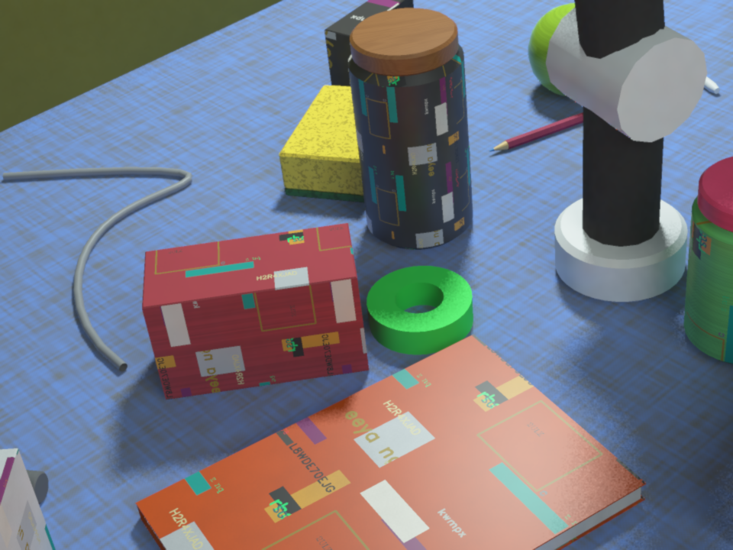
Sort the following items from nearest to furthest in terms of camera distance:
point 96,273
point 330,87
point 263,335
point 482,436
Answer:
point 482,436, point 263,335, point 96,273, point 330,87

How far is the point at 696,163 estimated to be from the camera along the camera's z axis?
949mm

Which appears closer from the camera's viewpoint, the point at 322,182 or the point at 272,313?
the point at 272,313

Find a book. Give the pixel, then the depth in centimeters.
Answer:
(408, 471), 71.0 centimeters

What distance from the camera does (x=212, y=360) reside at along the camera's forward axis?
782mm

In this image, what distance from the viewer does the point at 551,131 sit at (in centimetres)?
99.6

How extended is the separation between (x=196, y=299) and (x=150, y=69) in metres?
0.461

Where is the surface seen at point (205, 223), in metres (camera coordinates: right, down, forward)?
(-0.120, -0.038, 0.949)

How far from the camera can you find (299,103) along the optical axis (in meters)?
1.079

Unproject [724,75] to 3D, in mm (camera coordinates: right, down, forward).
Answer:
(295, -164, 1047)

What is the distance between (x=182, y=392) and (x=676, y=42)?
36.4 cm

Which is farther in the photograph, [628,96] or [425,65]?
[425,65]

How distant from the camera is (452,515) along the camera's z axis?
0.682 m

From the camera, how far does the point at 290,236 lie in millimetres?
795

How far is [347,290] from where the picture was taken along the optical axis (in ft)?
2.494

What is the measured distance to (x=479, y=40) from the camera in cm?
113.8

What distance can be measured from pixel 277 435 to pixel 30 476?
14.3 centimetres

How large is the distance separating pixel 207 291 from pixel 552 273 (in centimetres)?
24.4
